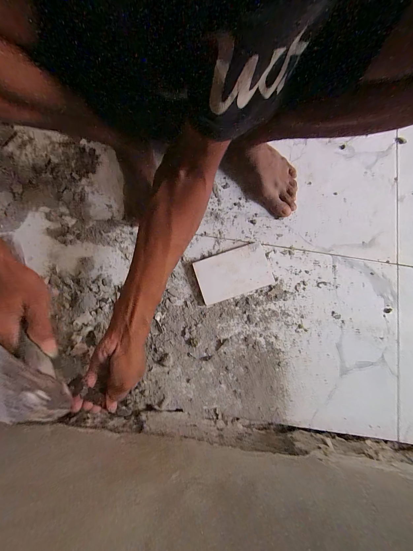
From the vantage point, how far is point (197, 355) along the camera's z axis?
1.433 ft

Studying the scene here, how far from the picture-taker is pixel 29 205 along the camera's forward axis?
483mm

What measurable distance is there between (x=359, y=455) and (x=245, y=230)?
0.416m

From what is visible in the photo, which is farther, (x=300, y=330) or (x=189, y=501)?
(x=300, y=330)

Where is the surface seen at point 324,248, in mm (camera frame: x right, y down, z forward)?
(244, -55, 479)

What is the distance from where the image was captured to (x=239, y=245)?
475 mm

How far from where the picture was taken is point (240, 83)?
0.195 metres

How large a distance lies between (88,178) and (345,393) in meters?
0.672

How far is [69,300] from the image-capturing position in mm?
449

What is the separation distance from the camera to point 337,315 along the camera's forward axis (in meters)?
0.454

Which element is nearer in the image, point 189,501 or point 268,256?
point 189,501

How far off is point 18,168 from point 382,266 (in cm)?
78.8

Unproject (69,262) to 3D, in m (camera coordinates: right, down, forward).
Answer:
(-0.275, -0.026, 0.466)

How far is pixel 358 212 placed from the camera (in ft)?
1.613

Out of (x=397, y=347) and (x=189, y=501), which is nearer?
(x=189, y=501)

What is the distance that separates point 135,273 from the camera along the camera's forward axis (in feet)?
1.037

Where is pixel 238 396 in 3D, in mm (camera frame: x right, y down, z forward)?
(60, 222, 425)

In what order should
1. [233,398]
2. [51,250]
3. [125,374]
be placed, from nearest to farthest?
[125,374]
[233,398]
[51,250]

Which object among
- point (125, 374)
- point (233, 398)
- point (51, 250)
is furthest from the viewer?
point (51, 250)

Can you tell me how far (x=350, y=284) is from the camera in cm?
46.6

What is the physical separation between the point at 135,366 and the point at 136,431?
0.126 m

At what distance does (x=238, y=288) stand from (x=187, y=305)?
104mm

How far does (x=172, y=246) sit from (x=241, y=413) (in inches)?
12.91
